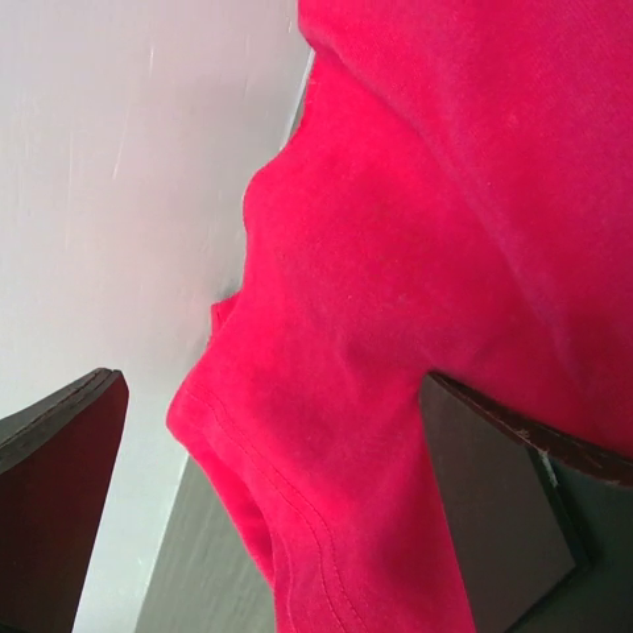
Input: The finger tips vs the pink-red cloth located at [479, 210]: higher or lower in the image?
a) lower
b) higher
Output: a
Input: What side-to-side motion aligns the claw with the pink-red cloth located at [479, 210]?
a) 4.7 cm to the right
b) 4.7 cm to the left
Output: a
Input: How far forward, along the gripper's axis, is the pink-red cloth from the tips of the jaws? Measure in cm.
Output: 1.1 cm
